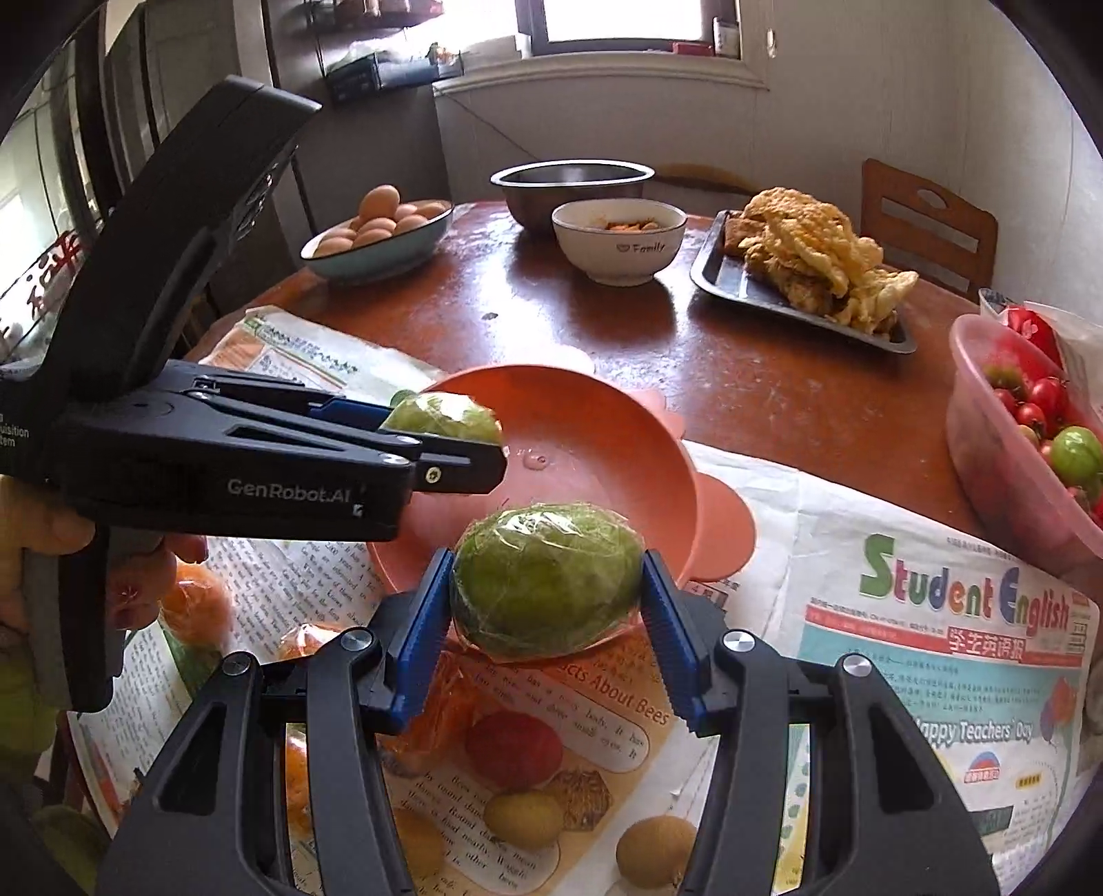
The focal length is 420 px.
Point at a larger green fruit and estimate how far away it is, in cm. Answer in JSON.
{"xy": [542, 577], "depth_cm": 9.7}
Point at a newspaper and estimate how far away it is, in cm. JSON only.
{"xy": [828, 542], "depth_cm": 15.8}
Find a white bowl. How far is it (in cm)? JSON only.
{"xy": [611, 256], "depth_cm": 29.8}
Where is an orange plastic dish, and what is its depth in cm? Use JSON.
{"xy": [584, 440], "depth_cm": 20.8}
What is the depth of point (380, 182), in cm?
81.8
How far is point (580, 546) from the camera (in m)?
0.10
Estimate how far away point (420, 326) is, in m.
0.32
